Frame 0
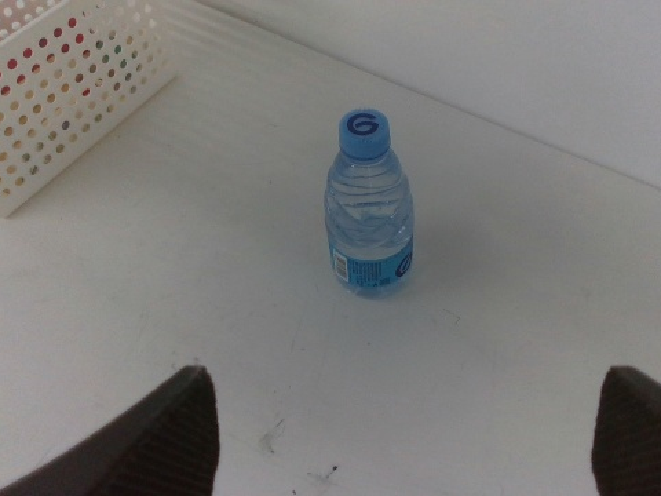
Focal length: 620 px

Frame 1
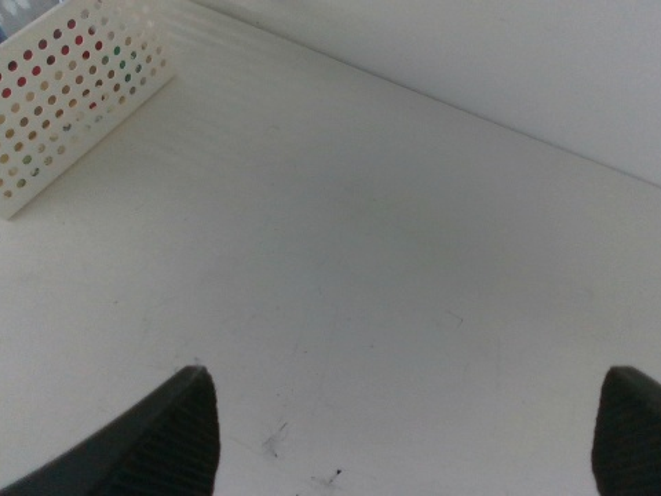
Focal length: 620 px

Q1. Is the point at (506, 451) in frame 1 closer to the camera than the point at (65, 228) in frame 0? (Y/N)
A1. Y

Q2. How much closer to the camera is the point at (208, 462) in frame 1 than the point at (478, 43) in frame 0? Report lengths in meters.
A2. 0.440 m

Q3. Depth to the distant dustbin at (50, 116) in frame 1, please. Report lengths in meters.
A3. about 0.553 m

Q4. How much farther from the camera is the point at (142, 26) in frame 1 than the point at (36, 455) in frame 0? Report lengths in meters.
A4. 0.158 m

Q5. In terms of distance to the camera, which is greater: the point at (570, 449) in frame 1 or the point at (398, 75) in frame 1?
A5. the point at (398, 75) in frame 1

